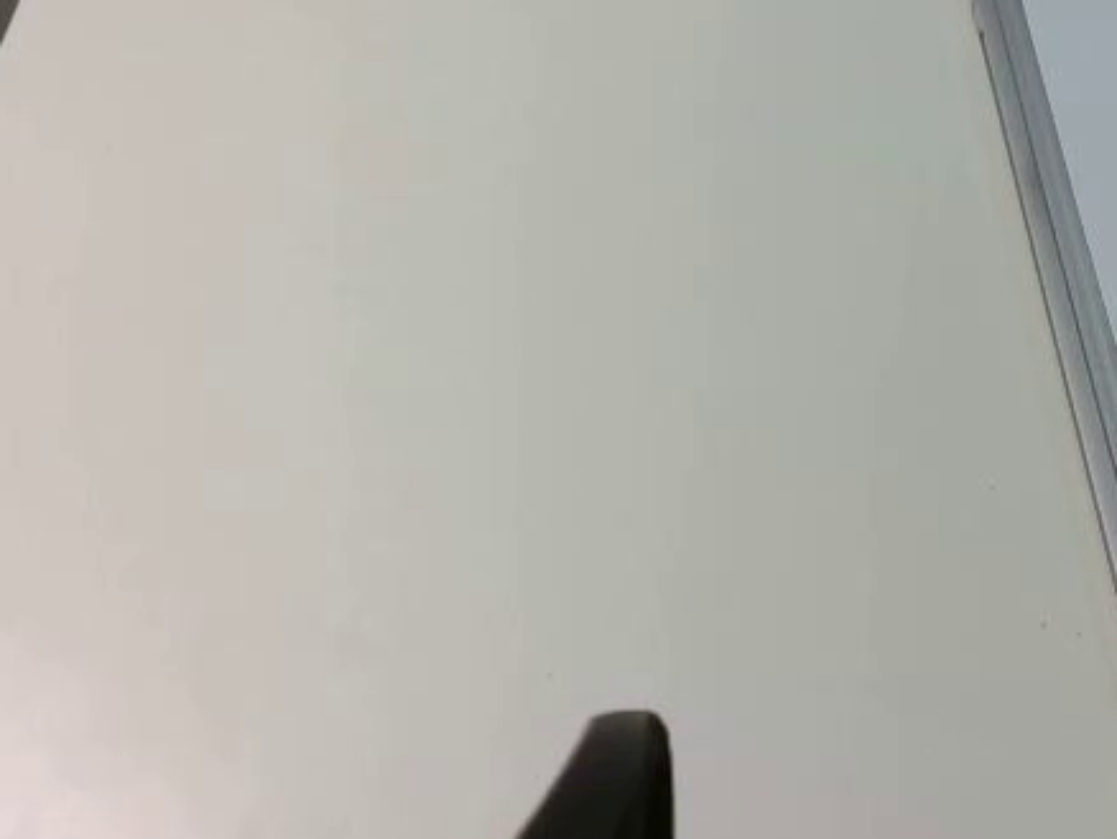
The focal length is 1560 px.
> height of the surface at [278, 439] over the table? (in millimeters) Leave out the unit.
0
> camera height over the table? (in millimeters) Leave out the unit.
382
